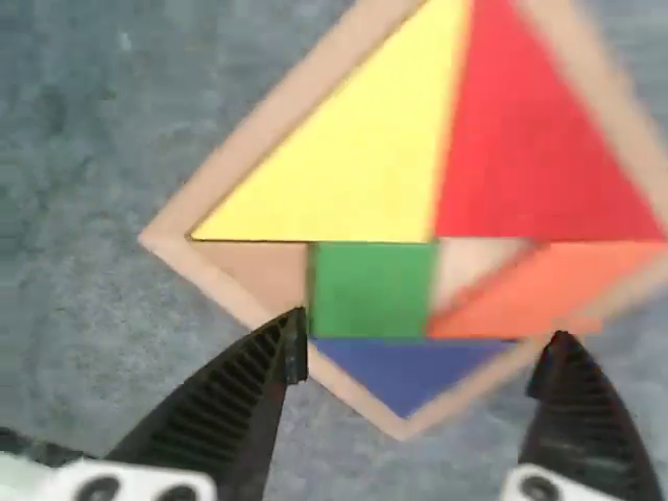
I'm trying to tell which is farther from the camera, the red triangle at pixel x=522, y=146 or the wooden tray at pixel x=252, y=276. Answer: The wooden tray.
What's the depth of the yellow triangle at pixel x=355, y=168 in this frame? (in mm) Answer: The depth is 140 mm.
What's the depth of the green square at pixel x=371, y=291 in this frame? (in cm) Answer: Roughly 15.7 cm.
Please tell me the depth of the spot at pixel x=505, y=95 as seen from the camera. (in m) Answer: The camera is 0.130 m from the spot at pixel x=505, y=95.
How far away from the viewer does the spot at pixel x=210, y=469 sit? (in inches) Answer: Close to 3.1 in.
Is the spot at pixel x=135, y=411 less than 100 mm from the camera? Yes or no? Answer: no
